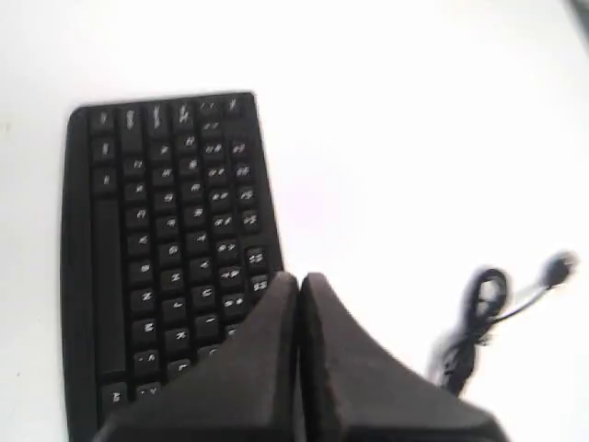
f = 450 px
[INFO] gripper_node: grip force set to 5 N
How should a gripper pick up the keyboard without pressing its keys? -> Grip it gently by its edges
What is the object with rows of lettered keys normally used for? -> Typing on a computer
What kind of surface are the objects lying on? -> They are lying on a plain white surface.
Give me the direct distance from the point at (463,21) to the keyboard @ (155,230). Use a full sentence. -> From the point at (463,21) to the keyboard @ (155,230) it is 35.6 cm.
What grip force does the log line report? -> 5 N
